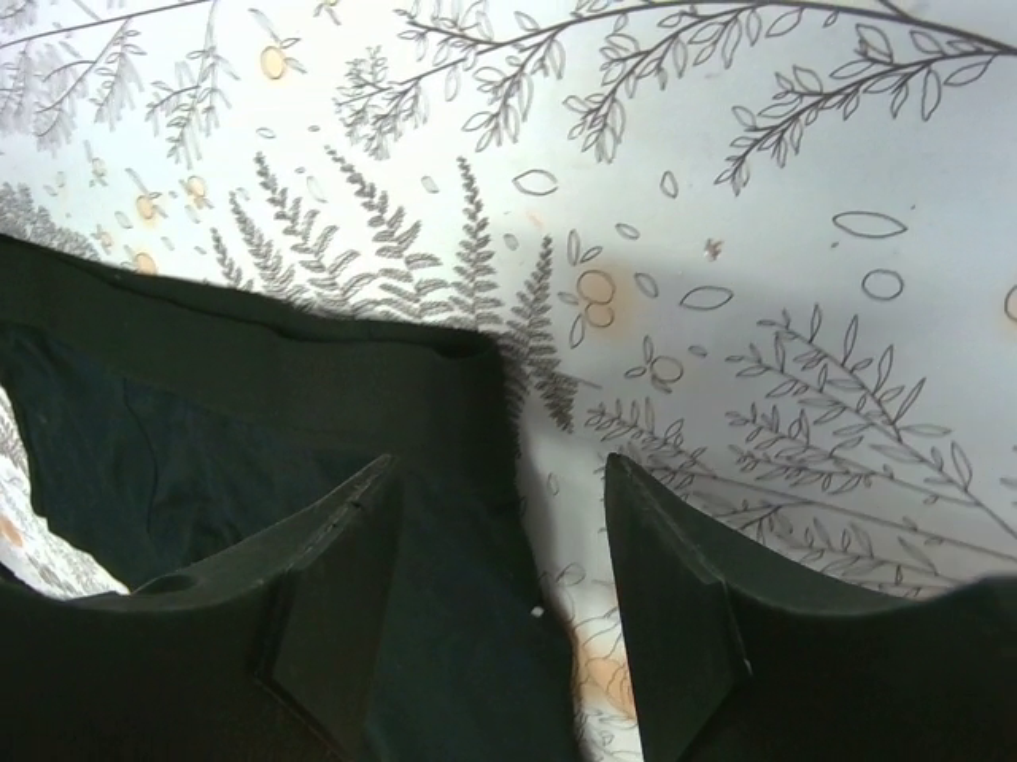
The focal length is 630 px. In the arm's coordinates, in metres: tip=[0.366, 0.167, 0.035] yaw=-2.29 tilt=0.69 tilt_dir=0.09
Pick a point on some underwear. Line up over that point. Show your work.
Underwear: at (191, 429)
Spot straight below the gripper: (542, 434)
Gap right in the picture ≈ -0.153 m
Gap up in the picture ≈ -0.036 m
Picture right, in the arm's axes = (cos(yaw), sin(yaw)) = (cos(-2.29), sin(-2.29)) = (-0.659, -0.752)
Picture up, in the arm's axes = (-sin(yaw), cos(yaw)) = (0.752, -0.659)
Move = gap right × picture right + gap up × picture up = -0.153 × (-0.659, -0.752) + (-0.036) × (0.752, -0.659) = (0.074, 0.139) m
Goal = tip + move = (0.366, 0.167) + (0.074, 0.139) = (0.440, 0.306) m
Distance to move = √(0.074² + 0.139²) = 0.157 m
Already lined up (within 0.02 m)? 0.157 ≥ 0.02, so no
